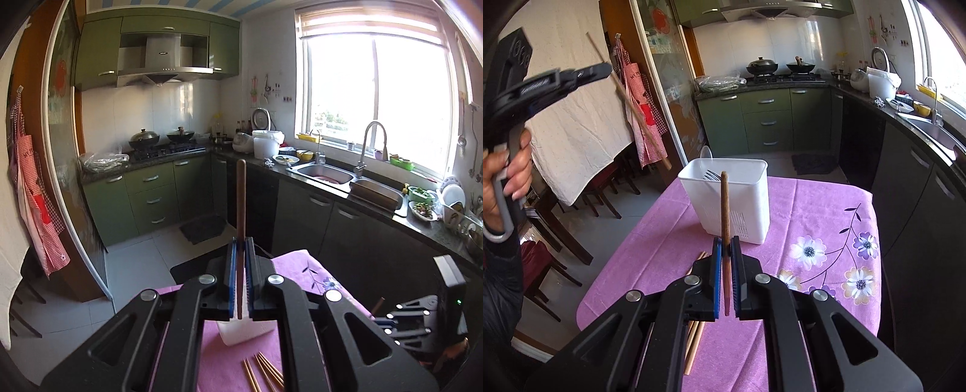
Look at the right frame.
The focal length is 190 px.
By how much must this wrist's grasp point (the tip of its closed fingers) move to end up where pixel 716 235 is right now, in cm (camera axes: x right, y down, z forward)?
(-1.4, 4.1, 26.5)

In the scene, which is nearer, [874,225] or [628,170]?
[874,225]

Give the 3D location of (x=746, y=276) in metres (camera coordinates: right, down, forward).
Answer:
(0.012, 0.038, 0.085)

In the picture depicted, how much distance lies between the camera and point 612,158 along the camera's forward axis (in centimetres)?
99.9

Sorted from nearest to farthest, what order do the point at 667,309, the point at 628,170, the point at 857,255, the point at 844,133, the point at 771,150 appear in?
the point at 667,309 < the point at 857,255 < the point at 844,133 < the point at 771,150 < the point at 628,170

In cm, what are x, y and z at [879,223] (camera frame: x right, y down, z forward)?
(94.2, 15.2, 81.1)

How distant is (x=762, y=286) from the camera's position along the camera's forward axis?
0.244ft

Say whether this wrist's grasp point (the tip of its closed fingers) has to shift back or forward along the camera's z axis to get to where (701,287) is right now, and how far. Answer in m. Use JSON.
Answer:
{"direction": "back", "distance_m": 0.051}

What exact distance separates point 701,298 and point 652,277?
1.078ft

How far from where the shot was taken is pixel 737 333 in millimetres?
235

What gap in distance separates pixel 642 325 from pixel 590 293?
0.435m

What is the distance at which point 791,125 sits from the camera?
1596mm

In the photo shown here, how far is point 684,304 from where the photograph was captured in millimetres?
66

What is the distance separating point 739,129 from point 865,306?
5.782ft

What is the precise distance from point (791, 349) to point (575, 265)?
2.070 metres

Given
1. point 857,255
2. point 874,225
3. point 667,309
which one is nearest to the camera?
point 667,309

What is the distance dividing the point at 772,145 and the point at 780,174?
334mm

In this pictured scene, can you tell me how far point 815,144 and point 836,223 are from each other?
1.628 m

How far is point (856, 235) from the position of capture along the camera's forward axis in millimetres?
303

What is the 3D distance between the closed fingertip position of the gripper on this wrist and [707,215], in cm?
22.4

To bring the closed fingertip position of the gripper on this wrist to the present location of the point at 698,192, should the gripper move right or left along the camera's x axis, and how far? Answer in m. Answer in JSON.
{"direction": "left", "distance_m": 0.041}

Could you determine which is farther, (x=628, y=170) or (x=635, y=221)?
(x=628, y=170)

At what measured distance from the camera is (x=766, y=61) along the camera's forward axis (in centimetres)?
137.3

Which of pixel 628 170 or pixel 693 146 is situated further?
pixel 628 170

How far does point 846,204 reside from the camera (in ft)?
1.209

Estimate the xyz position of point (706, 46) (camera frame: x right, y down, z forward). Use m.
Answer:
(-0.188, -1.726, 1.566)

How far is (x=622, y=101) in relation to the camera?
105.6 cm
